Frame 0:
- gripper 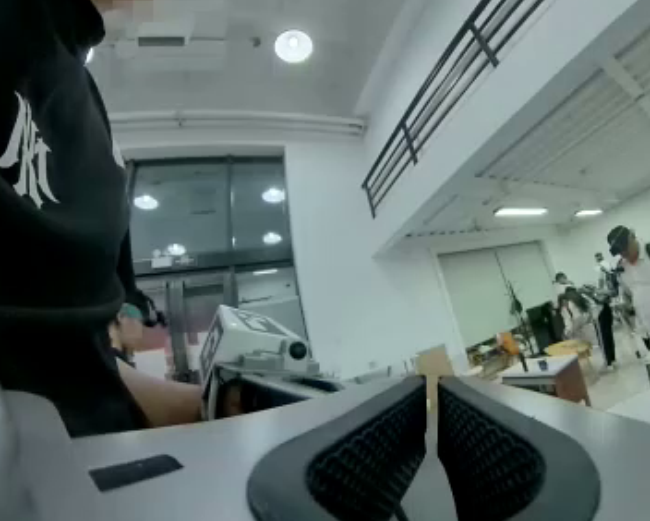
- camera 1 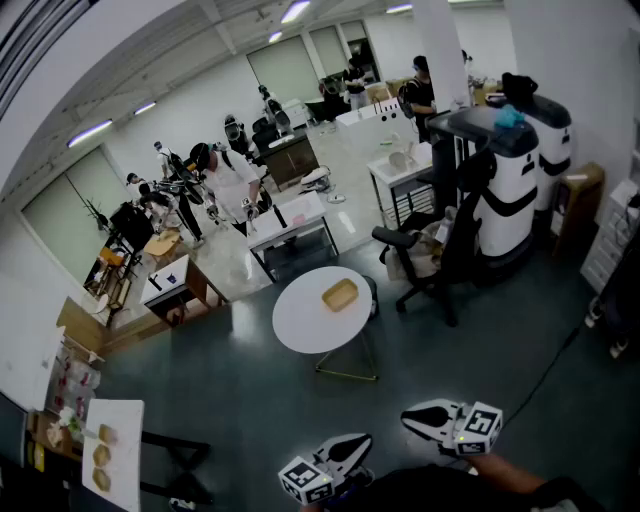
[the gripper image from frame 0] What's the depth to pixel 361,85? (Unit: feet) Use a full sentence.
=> The distance from the camera to pixel 361,85 is 14.5 ft.
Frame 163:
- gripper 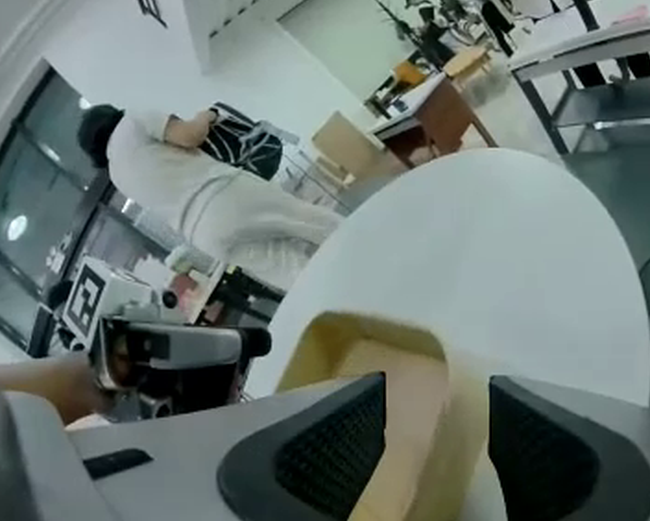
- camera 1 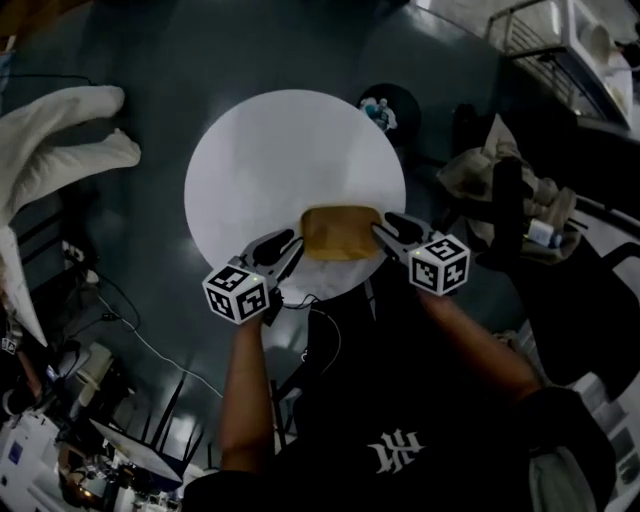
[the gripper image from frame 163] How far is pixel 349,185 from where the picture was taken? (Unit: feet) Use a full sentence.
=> The camera's distance to pixel 349,185 comes out to 12.7 ft.
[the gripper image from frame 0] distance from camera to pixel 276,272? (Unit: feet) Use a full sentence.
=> As far as I can tell, pixel 276,272 is 14.5 ft from the camera.
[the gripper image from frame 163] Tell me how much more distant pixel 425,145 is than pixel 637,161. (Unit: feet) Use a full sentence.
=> Relative to the camera, pixel 425,145 is deeper than pixel 637,161 by 4.3 ft.
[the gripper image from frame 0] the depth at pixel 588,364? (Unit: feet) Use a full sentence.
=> As far as I can tell, pixel 588,364 is 8.9 ft from the camera.
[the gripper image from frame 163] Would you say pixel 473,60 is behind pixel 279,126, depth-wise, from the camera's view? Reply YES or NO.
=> NO
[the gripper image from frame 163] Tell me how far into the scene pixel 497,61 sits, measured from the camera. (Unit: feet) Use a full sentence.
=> The picture puts pixel 497,61 at a depth of 8.8 ft.
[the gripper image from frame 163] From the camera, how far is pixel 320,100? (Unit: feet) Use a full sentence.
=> The depth at pixel 320,100 is 12.4 ft.
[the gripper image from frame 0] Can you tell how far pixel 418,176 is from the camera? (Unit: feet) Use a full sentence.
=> Pixel 418,176 has a depth from the camera of 9.5 ft.
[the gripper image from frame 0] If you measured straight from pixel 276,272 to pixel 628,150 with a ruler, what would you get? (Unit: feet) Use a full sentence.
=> Measured point to point, pixel 276,272 and pixel 628,150 are 18.9 ft apart.
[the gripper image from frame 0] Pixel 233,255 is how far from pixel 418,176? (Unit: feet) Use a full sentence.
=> The segment joining pixel 418,176 and pixel 233,255 has a length of 9.6 ft.
